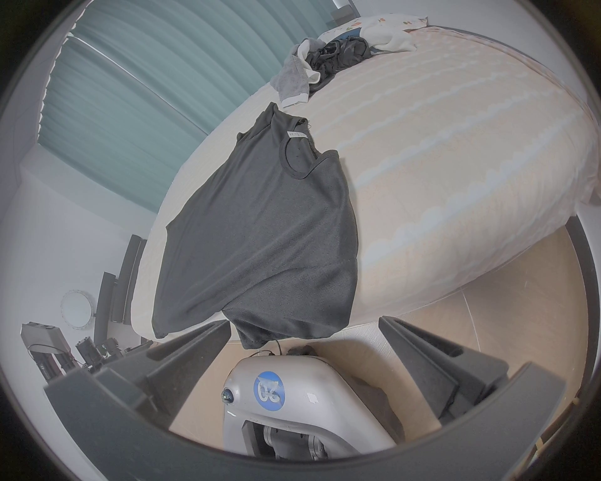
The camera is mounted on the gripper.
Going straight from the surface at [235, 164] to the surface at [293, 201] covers 25.8 centimeters.
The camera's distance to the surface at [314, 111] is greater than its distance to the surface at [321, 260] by 13.5 centimeters.
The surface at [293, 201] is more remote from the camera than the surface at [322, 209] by 3.1 centimeters.
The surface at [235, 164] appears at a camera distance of 36.6 centimeters.
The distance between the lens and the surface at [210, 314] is 21.8 centimeters.
